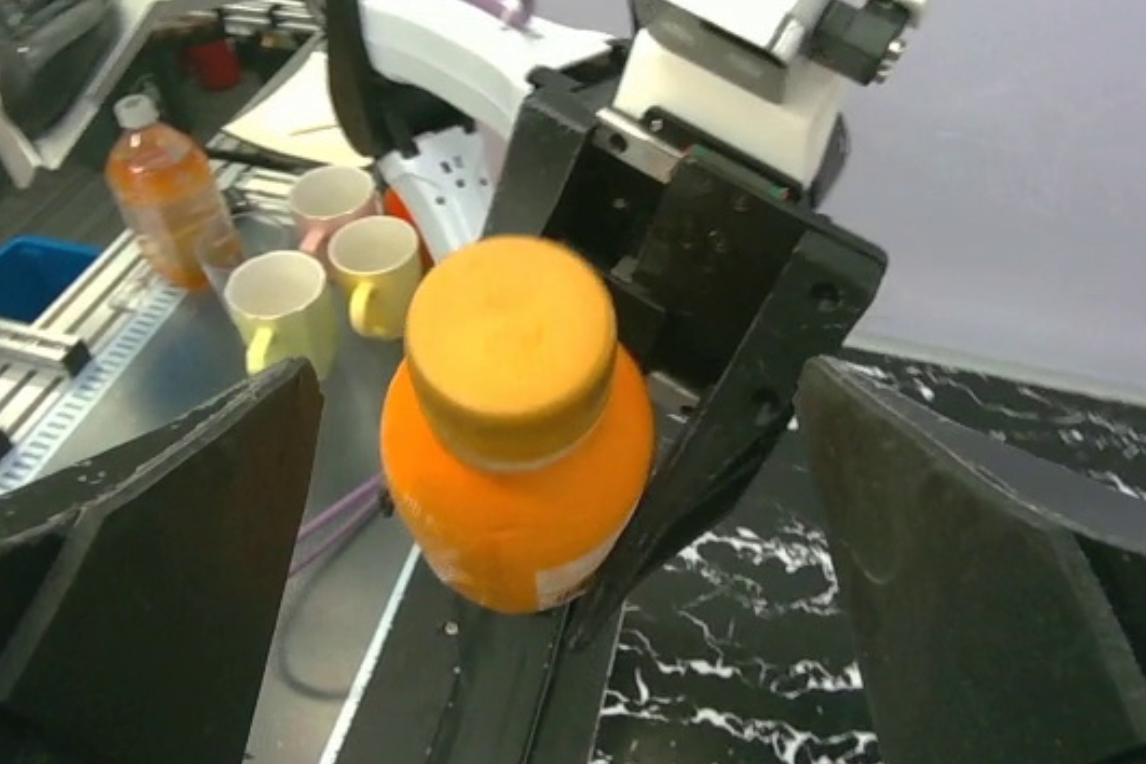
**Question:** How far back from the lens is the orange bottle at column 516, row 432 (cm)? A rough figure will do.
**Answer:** Roughly 15 centimetres.

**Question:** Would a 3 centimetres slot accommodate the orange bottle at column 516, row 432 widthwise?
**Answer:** No.

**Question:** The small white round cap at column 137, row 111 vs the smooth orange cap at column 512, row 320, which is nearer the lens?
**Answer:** The smooth orange cap, by the look of it.

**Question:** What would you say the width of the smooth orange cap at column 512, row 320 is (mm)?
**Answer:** Probably around 37 millimetres.

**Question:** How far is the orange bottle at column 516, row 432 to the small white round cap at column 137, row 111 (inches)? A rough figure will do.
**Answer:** It's about 30 inches.

